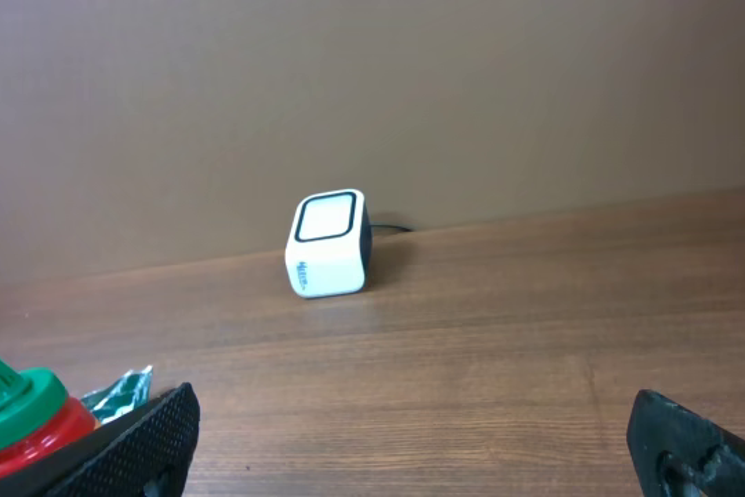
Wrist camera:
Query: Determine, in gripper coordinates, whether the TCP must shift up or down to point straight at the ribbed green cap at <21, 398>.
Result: Down
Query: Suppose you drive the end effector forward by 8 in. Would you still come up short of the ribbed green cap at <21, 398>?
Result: No
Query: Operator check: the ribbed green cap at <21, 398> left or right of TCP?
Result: Left
